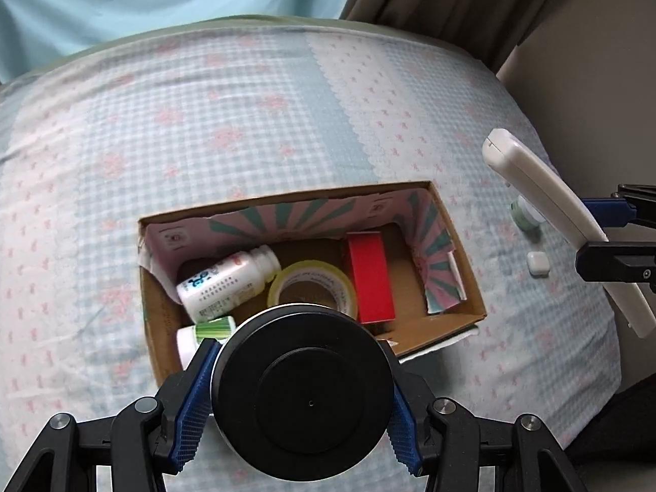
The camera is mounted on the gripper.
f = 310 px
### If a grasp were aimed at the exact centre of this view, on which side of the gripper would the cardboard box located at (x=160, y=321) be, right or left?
Left

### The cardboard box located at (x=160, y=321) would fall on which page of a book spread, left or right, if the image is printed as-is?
Left

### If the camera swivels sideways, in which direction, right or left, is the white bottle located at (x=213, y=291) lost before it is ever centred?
Right

